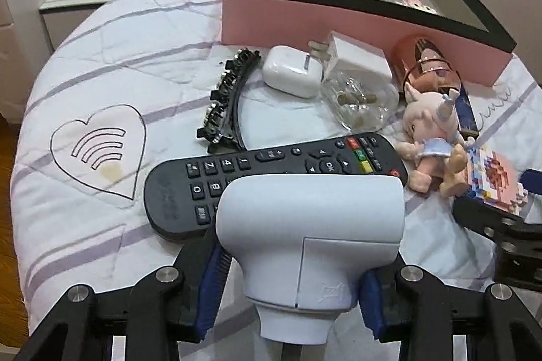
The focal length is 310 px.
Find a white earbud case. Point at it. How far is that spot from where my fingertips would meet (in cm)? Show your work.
Where the fingertips would meet: at (285, 216), depth ≈ 13.1 cm
White earbud case: at (290, 71), depth ≈ 20.7 cm
Ahead = object depth - fingertip depth = 20.7 - 13.1 = 7.6 cm
Right of the fingertips ≈ 0.3 cm
Down from the fingertips ≈ -7.8 cm
Total distance = √(ahead² + right² + down²) = √(7.6² + 0.3² + (-7.8)²) = 10.9 cm
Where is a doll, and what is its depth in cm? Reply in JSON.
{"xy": [434, 132], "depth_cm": 18.8}
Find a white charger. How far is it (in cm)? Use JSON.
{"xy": [354, 55], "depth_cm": 21.9}
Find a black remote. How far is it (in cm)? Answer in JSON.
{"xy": [176, 195], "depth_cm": 13.9}
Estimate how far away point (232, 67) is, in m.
0.21
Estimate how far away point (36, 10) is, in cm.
70.5
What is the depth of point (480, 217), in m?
0.15
